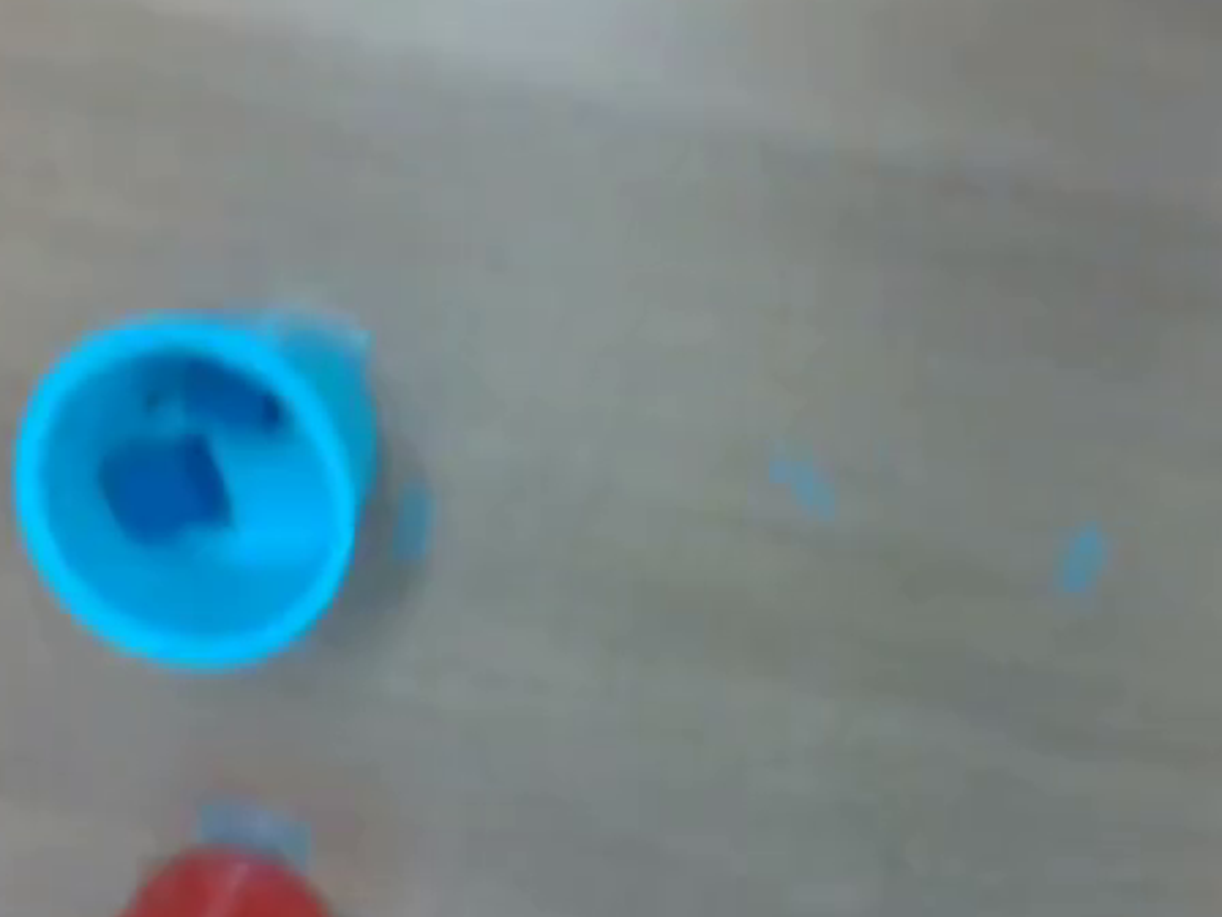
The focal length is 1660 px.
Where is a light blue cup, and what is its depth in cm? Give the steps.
Pixel: (195, 448)
Endpoints: (190, 667), (200, 315)
Size in pixels = √((200 − 190)² + (667 − 315)²) = 352 px
Real size ≈ 10.6 cm
Distance from the camera = focal length × real size / size in pixels = 1660 × 10.6 / 352 = 50.0 cm
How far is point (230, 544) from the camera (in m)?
0.552
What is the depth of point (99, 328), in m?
0.539
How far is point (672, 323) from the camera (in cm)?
52.1
